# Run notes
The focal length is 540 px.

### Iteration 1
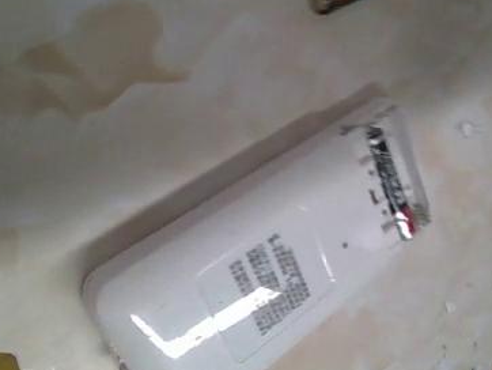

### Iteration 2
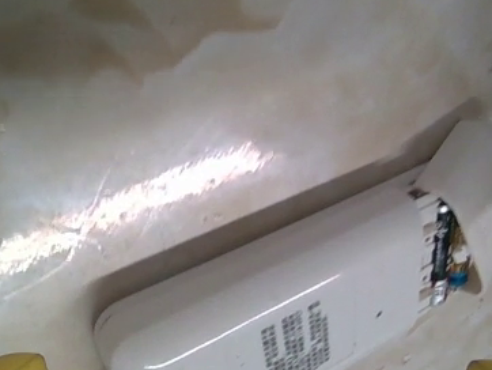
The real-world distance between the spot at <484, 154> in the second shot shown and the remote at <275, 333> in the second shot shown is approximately 8.8 centimeters.
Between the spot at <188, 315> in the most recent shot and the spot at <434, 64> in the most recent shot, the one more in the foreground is the spot at <188, 315> in the most recent shot.
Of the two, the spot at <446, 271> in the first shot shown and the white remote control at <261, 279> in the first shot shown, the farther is the spot at <446, 271> in the first shot shown.
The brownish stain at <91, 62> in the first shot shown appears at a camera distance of 14.6 centimeters.
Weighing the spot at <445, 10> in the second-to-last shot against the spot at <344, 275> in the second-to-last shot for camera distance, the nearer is the spot at <344, 275> in the second-to-last shot.
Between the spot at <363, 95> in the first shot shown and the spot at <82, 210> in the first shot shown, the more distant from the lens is the spot at <363, 95> in the first shot shown.
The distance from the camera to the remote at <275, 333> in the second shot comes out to 13.9 centimeters.
